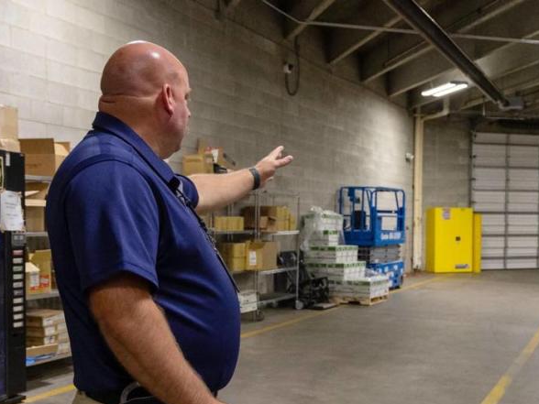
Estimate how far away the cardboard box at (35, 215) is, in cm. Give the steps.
Opposite edges: (35, 198), (35, 232)
Real span ≈ 34.0 cm
Span in the image = 232 - 198 = 34 px
Focal length ≈ 590 px
Distance = focal length · real span / span in the image = 590 · 34.0 / 34 = 590.0 cm
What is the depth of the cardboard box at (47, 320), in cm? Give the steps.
Opposite edges: (26, 318), (64, 318)
Real span ≈ 38.2 cm
Span in the image = 64 - 26 = 38 px
Distance = focal length · real span / span in the image = 590 · 38.2 / 38 = 593.1 cm
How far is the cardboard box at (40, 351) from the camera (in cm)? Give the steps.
Opposite edges: (26, 352), (57, 349)
Real span ≈ 30.9 cm
Span in the image = √((57 - 26)² + (352 - 349)²) = 31 px
Distance = focal length · real span / span in the image = 590 · 30.9 / 31 = 588.1 cm
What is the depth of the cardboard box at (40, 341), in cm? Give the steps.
Opposite edges: (25, 341), (58, 339)
Real span ≈ 32.7 cm
Span in the image = √((58 - 25)² + (341 - 339)²) = 33 px
Distance = focal length · real span / span in the image = 590 · 32.7 / 33 = 584.6 cm
